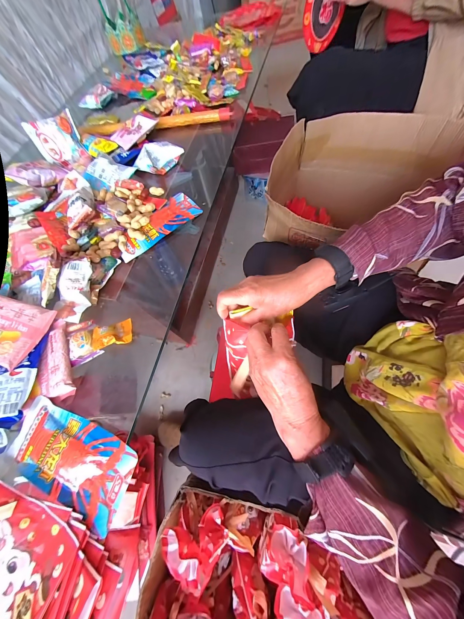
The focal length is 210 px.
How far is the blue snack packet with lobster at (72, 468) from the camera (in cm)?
29.1
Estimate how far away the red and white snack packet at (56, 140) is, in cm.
57.0
